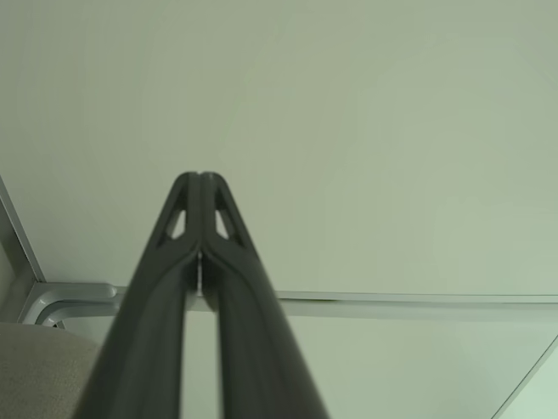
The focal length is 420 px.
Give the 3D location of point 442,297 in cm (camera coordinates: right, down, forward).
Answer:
(32.2, 17.3, 93.5)

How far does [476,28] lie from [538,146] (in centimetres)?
22.7

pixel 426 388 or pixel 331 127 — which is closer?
pixel 331 127

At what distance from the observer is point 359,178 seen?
71.3cm

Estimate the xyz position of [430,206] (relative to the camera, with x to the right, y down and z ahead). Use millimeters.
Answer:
(248, -9, 760)

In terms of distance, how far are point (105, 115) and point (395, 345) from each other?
81.8 cm

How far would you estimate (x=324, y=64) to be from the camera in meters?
0.573

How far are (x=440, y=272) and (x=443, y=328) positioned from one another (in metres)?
0.188

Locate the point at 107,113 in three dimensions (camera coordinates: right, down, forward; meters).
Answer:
(-0.261, -0.147, 0.592)

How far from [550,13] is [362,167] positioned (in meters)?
0.305

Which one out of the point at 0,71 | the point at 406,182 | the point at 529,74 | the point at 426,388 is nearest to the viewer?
the point at 0,71

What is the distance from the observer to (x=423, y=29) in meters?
0.548

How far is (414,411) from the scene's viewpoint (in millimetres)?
1251

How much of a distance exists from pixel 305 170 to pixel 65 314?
620 millimetres

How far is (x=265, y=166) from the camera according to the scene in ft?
2.248

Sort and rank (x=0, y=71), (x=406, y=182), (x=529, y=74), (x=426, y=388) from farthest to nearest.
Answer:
(x=426, y=388) → (x=406, y=182) → (x=529, y=74) → (x=0, y=71)

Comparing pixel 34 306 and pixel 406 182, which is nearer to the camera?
pixel 406 182

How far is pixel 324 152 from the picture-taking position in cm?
67.3

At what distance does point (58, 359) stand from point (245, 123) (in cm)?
45.7

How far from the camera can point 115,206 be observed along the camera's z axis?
715mm

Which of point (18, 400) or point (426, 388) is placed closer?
point (18, 400)

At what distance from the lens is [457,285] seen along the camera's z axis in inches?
35.84

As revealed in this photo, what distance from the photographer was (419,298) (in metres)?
0.935
